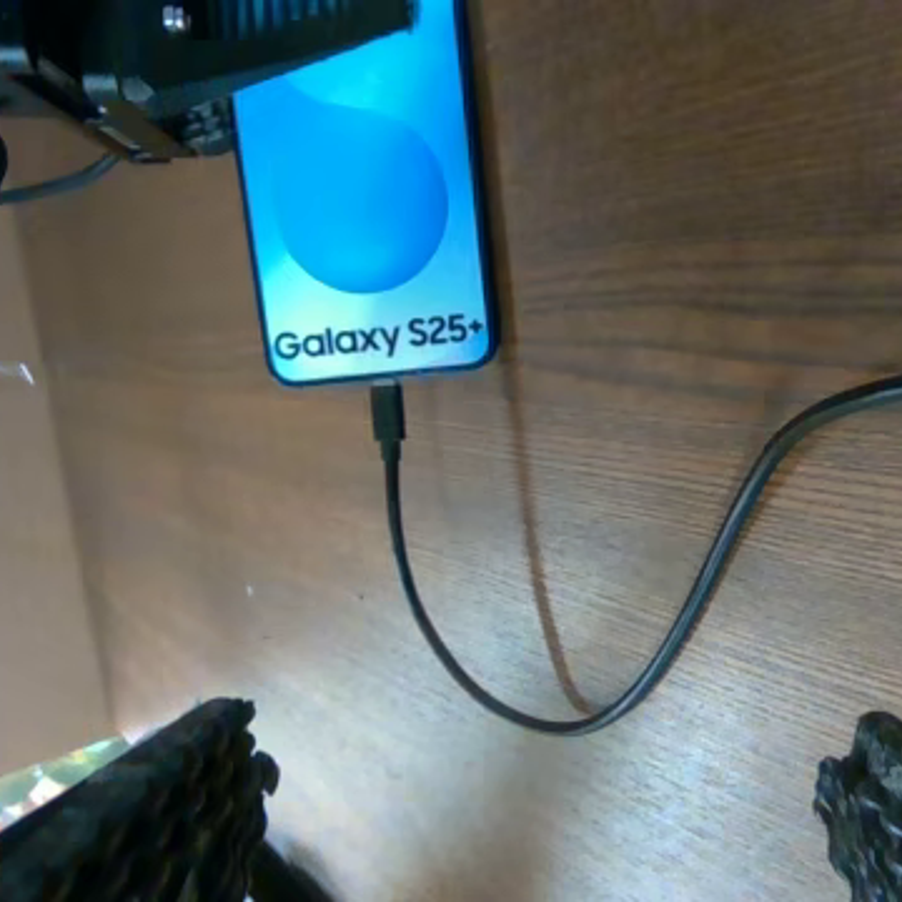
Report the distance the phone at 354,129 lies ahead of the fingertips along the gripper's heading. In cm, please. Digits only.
19.3
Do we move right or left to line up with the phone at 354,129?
left
